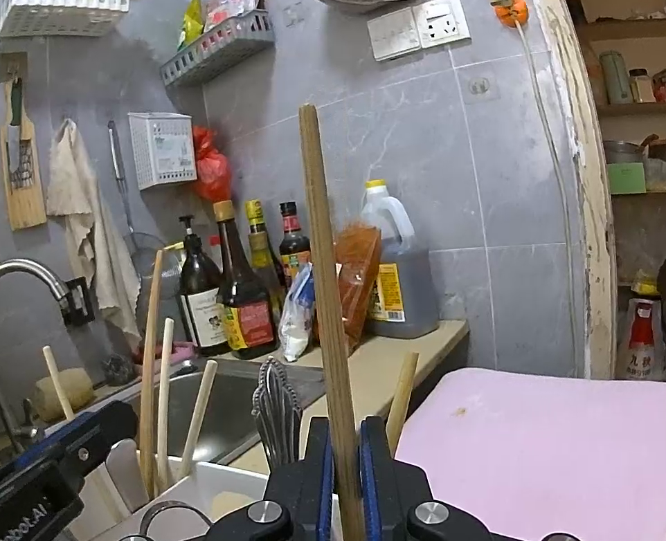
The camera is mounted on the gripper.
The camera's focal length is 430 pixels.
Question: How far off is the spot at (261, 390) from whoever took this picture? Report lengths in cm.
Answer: Around 15.3 cm.

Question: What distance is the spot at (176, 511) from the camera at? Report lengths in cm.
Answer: Its depth is about 16.5 cm.

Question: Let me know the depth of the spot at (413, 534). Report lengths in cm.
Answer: It's about 7.1 cm away.

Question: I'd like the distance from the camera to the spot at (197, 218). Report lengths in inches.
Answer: Somewhere near 31.9 in.

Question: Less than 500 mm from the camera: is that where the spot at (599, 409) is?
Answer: Yes

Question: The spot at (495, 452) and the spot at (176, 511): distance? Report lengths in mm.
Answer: It's about 259 mm.

